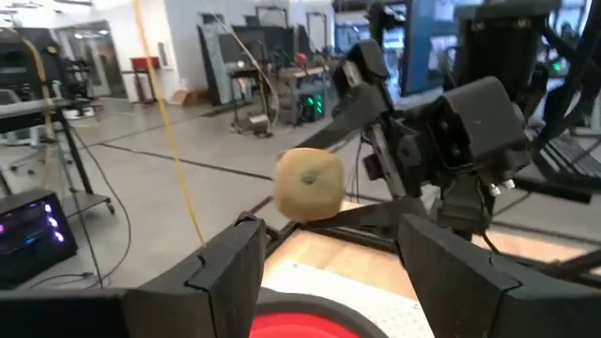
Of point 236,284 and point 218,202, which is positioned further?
point 218,202

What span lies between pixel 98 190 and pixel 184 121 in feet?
9.498

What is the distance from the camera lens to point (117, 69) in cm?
609.0

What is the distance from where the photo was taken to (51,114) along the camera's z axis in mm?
2192

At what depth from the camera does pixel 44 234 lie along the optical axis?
202.2 centimetres

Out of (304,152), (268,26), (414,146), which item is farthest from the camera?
(268,26)

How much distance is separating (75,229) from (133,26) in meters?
4.888

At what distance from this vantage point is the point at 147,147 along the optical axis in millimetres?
4413

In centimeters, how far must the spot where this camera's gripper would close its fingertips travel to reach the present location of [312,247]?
63.0

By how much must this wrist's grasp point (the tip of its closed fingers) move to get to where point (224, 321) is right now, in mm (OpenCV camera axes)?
(-28, 15, -41)

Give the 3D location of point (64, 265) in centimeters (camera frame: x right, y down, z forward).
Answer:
(-165.3, 64.5, 208.2)

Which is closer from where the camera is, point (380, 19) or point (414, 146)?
point (414, 146)

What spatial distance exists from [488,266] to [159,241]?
254.9 cm

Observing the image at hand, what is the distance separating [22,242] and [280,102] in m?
4.004

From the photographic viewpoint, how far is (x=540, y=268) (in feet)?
1.829

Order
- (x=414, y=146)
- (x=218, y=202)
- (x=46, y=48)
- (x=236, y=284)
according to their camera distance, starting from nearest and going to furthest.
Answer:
1. (x=236, y=284)
2. (x=414, y=146)
3. (x=46, y=48)
4. (x=218, y=202)

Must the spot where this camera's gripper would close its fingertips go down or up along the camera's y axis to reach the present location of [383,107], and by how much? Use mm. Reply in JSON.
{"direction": "up", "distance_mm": 65}

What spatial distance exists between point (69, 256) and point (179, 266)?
273.8 cm

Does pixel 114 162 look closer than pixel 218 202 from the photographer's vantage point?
No

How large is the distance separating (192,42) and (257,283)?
6503 mm

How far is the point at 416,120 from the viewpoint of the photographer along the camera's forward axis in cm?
21.2

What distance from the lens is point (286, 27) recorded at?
5.154 m

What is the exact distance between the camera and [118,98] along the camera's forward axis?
20.159ft

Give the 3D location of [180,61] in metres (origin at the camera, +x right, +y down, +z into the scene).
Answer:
(-2.355, -2.135, 5.829)

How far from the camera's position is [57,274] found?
200.3 centimetres

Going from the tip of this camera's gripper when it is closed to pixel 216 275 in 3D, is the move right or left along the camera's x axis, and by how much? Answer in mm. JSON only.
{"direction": "left", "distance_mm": 28}

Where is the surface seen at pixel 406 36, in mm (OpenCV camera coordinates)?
(306, -404, 897)
